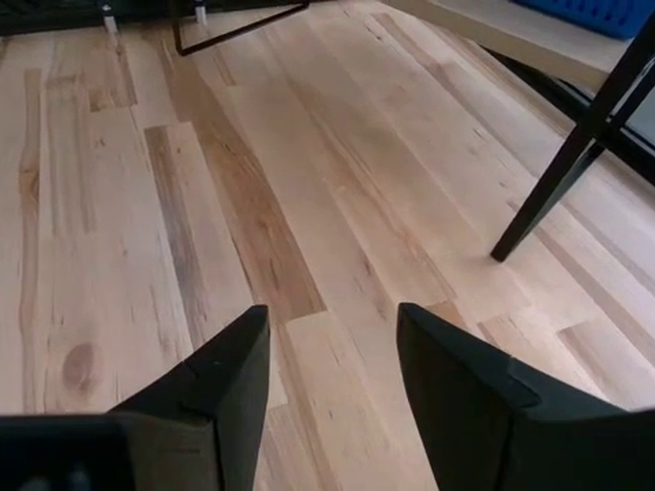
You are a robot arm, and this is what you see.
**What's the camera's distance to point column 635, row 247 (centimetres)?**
About 35.5cm from the camera.

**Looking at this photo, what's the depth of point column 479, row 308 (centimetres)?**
The camera is 30.4cm from point column 479, row 308.

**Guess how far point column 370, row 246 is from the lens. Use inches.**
Roughly 13.0in.

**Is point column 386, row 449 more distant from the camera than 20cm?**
Yep.

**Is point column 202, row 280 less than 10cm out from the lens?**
Nope.

